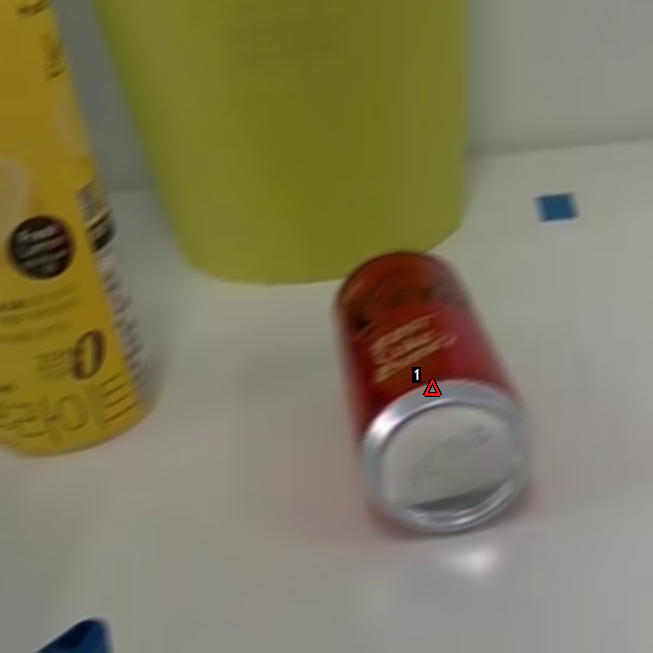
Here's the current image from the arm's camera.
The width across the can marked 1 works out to 4.9 centimetres.
